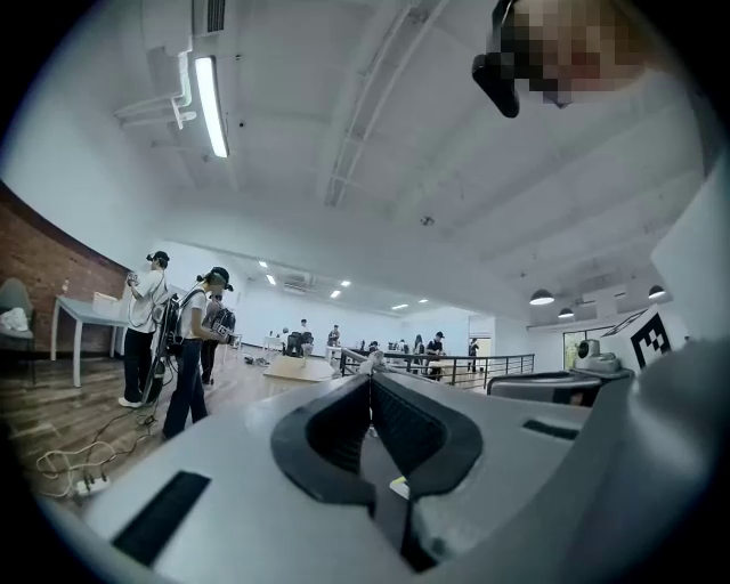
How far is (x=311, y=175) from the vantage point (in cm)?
235.0

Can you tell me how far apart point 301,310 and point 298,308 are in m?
0.134

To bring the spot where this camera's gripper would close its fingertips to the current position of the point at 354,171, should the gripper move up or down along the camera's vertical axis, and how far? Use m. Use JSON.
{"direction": "up", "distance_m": 1.829}

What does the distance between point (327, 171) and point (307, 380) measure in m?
2.709

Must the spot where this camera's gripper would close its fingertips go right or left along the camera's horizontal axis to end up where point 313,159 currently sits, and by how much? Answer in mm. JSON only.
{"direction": "left", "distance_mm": 755}

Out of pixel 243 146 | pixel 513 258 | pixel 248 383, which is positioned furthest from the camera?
pixel 513 258

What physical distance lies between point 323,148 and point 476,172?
214.4 centimetres

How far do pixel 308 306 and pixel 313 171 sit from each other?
13.412 ft

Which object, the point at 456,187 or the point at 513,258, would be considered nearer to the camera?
the point at 456,187

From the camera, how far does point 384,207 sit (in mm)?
2970

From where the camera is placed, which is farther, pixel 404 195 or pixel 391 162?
pixel 404 195

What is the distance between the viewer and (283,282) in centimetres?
508.5

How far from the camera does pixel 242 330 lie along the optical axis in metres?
4.633

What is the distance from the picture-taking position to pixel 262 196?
251.0 cm

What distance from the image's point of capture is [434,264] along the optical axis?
353.1 cm

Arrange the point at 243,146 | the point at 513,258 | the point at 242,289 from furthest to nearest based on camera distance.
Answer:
the point at 242,289
the point at 513,258
the point at 243,146

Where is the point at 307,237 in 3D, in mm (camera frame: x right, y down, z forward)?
(-951, -852, 2694)

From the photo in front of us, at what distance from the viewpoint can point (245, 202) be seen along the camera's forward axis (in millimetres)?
2393

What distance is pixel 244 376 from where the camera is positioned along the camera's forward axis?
2.760 m

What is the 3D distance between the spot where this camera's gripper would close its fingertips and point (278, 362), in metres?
2.230

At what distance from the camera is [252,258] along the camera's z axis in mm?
2392

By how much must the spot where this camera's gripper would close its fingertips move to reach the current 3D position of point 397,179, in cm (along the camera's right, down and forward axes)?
(48.4, -173.2, 223.6)

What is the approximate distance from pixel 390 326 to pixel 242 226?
4.785 metres

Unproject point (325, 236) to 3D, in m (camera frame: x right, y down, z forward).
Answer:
(-0.668, -0.894, 2.803)

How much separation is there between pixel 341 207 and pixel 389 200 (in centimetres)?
88.4

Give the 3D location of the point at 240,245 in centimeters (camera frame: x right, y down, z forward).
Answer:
(-194.0, -67.8, 229.0)

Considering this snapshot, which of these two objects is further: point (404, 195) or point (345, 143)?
point (404, 195)
